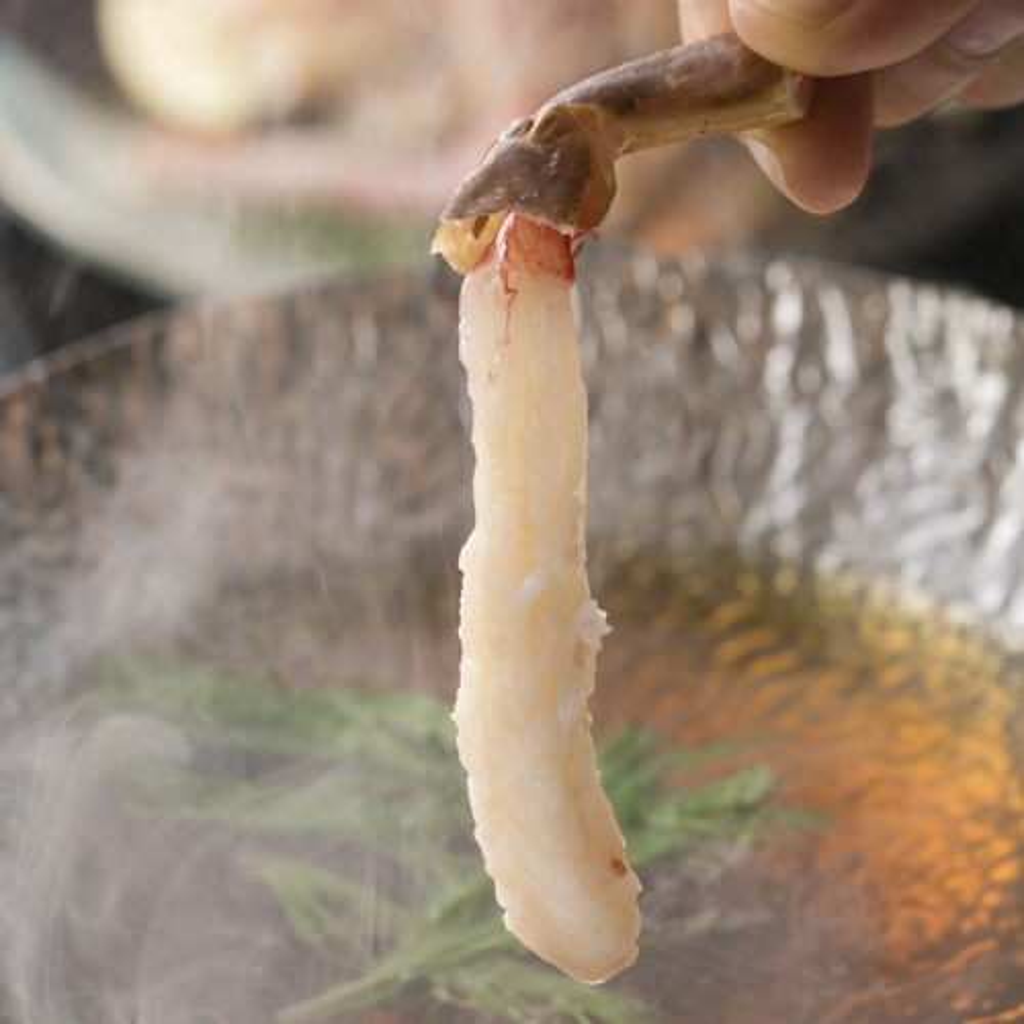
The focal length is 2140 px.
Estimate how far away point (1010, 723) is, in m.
0.348
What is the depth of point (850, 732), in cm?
34.8
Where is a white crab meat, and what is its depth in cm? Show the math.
Pixel: (535, 615)
Opposite edges: (510, 216), (566, 971)
Apparent size = sqrt((566 - 510)^2 + (971 - 216)^2) = 757 px
Actual size ≈ 9.2 cm
Distance = focal length * actual size / apparent size = 2140 * 9.2 / 757 = 26.0 cm
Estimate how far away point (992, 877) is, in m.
0.314
